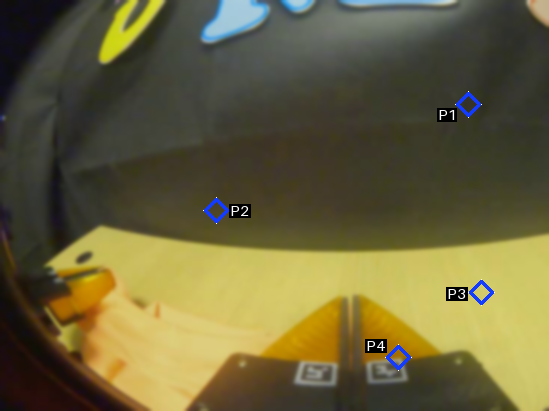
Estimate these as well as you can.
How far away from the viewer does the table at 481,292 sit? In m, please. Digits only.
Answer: 0.175
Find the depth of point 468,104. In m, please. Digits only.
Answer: 0.186
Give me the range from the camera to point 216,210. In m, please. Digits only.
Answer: 0.397
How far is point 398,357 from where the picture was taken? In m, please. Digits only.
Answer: 0.068
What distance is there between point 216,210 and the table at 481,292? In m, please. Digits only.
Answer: 0.406
